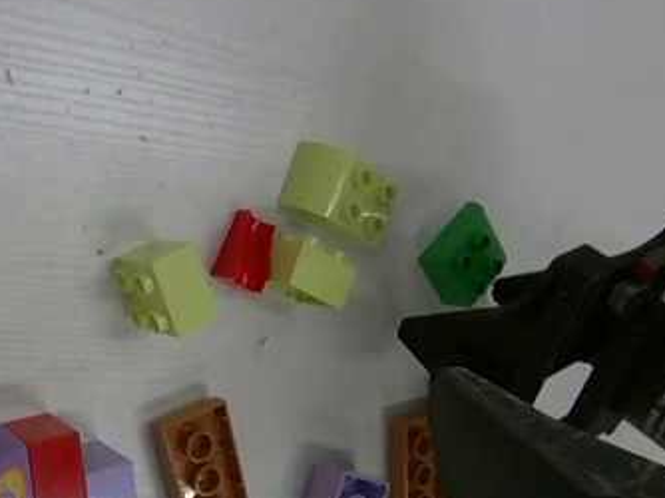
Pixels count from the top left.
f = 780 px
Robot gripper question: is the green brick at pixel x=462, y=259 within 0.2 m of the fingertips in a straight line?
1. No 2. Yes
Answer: 1
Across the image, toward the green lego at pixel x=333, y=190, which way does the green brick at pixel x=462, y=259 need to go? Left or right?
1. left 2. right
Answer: 1
